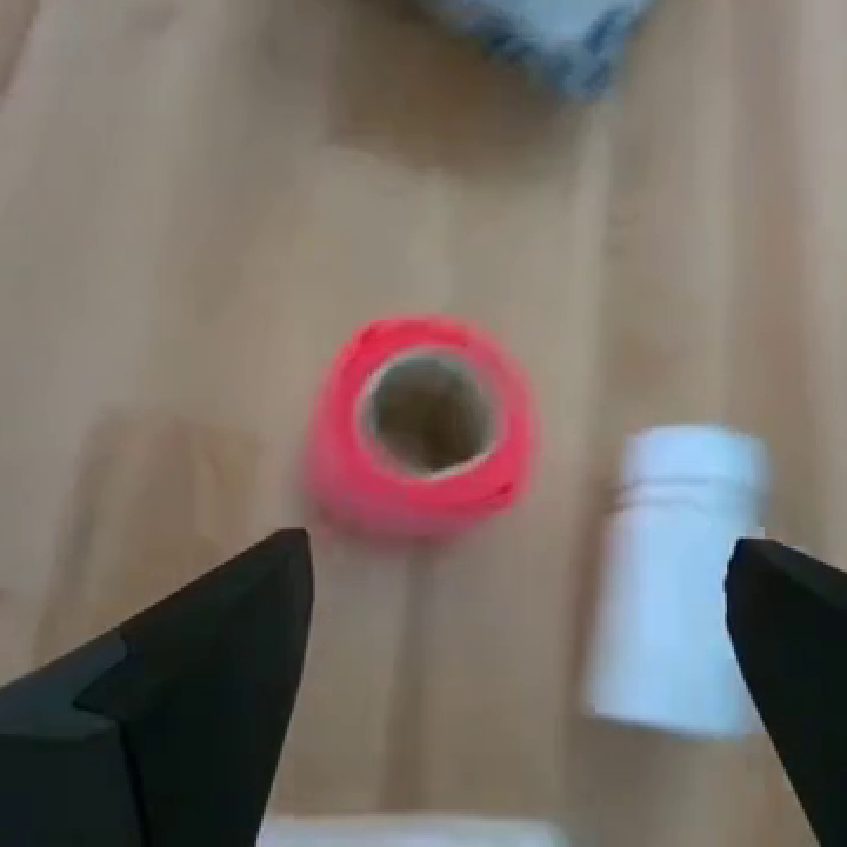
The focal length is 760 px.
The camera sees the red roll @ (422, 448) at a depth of 19.5 cm.
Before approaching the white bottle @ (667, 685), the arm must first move 4.1 cm to the right and 6.2 cm down.
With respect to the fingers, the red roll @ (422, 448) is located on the left.
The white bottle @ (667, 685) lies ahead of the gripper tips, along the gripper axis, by 5.2 cm.
